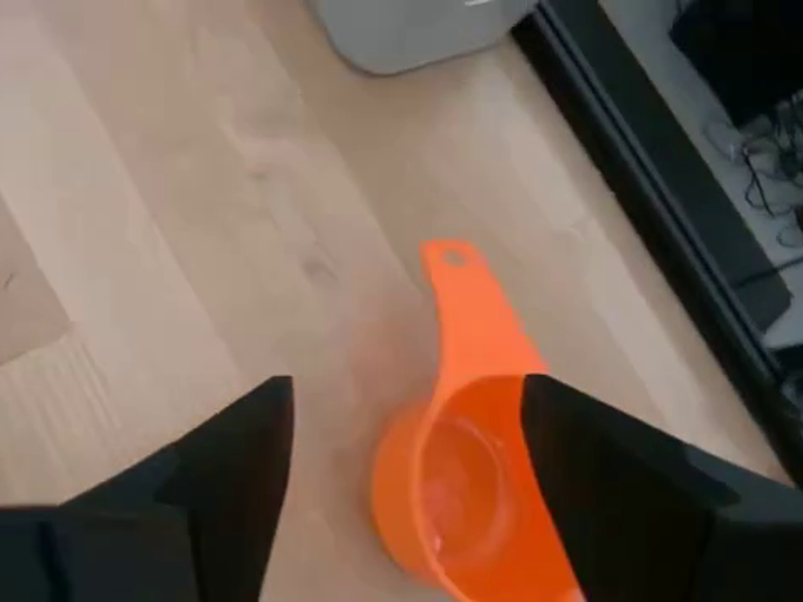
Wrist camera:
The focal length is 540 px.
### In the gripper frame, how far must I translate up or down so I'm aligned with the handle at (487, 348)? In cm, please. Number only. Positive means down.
3.0

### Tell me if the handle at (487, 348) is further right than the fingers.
yes

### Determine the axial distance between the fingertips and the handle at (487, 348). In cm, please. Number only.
8.5

